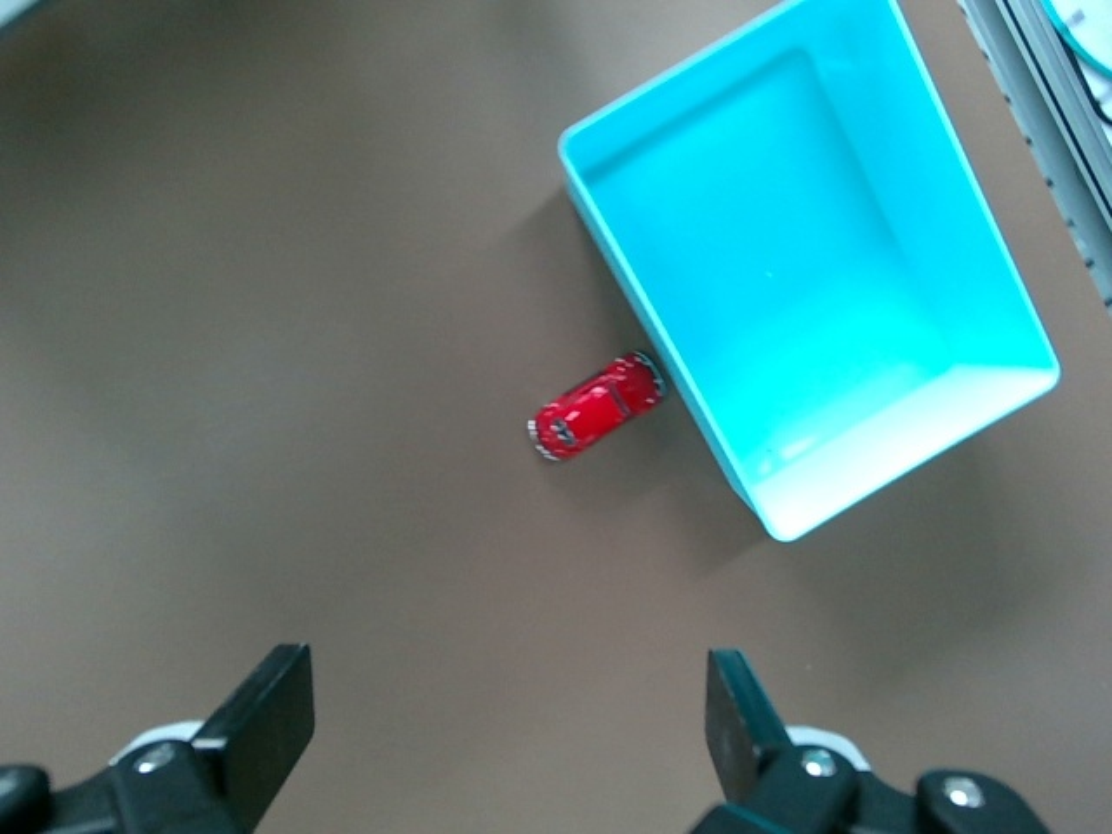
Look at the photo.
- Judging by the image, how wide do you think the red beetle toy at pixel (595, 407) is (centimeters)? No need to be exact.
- approximately 5 centimeters
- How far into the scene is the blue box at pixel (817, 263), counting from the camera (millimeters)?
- approximately 558 millimeters
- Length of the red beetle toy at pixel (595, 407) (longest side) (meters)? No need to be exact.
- approximately 0.12 meters
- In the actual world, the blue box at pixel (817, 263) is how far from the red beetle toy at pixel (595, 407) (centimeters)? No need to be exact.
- approximately 22 centimeters
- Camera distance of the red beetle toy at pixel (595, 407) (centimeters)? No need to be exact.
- approximately 53 centimeters
